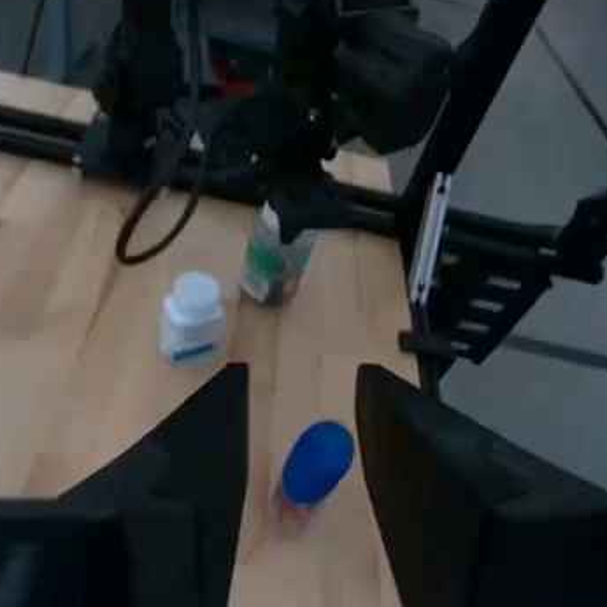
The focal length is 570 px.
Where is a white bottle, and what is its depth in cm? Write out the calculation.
Position in the image: (193, 307)
Edge pixels: (162, 316), (223, 316)
Size in pixels = 223 - 162 = 61 px
Real size ≈ 5.4 cm
Depth = focal length · real size / size in pixels = 570 · 5.4 / 61 = 50.5 cm
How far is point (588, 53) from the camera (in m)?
4.015
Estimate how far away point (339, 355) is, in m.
0.596
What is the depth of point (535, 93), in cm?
334.6
